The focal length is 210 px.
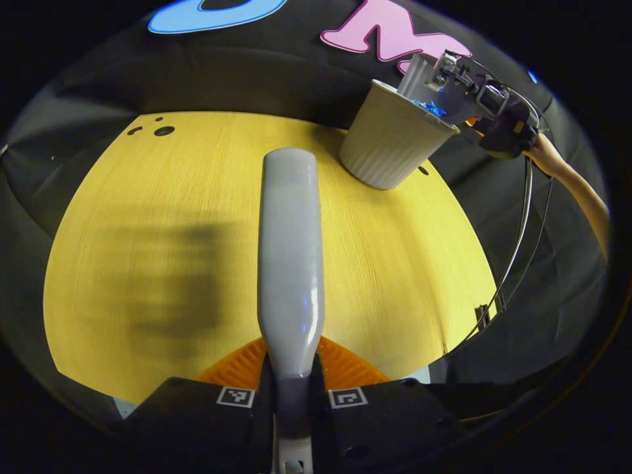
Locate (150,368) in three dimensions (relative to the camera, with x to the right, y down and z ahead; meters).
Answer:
(-0.163, 0.153, 0.121)

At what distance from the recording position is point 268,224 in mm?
100

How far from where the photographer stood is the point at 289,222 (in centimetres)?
10.1

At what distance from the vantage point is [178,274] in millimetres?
185

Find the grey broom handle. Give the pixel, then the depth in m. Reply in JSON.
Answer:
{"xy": [291, 251], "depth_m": 0.096}

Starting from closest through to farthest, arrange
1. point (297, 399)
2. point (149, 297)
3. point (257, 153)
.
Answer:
point (297, 399)
point (149, 297)
point (257, 153)

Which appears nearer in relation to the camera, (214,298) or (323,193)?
(214,298)

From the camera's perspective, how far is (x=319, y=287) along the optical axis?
0.10m

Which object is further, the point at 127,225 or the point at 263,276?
the point at 127,225

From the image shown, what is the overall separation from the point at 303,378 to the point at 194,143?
0.39 meters

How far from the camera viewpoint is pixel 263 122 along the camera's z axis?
0.37m

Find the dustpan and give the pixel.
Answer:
[422,85]

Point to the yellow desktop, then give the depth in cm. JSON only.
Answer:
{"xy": [149, 217], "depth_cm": 19.9}

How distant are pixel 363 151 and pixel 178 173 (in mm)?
290

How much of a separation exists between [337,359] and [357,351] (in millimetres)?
148

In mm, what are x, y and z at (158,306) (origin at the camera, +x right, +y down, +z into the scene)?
(-159, 81, 160)

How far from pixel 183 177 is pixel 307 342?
285mm

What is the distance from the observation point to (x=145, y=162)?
23.2 centimetres

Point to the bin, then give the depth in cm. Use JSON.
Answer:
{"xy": [393, 141], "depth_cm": 27.1}

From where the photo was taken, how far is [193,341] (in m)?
0.16

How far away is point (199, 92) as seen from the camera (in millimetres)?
285
